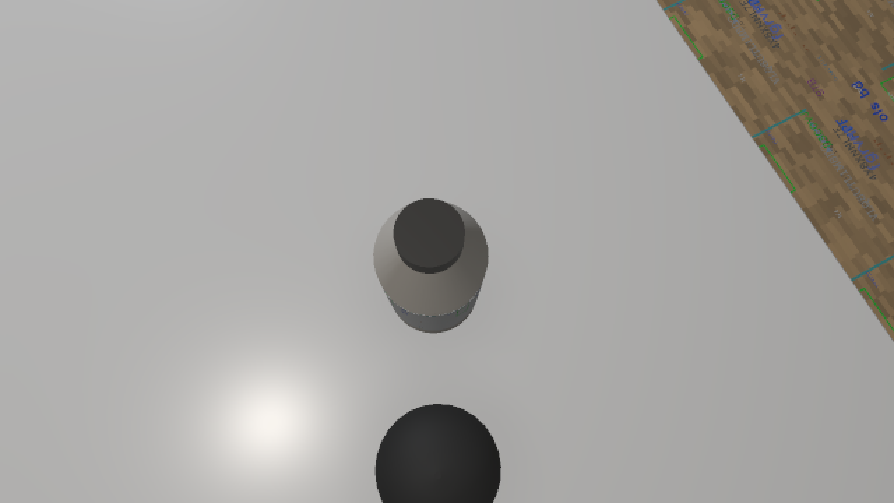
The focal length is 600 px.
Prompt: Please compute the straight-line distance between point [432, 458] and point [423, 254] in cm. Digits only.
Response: 11

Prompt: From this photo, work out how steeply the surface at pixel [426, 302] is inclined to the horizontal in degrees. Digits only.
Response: 60

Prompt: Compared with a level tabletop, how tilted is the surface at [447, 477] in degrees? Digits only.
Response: 8

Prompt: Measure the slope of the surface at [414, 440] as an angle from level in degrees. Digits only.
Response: 37

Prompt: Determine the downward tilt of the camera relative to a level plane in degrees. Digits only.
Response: 76

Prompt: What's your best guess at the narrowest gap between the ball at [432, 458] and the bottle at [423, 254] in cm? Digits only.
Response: 4

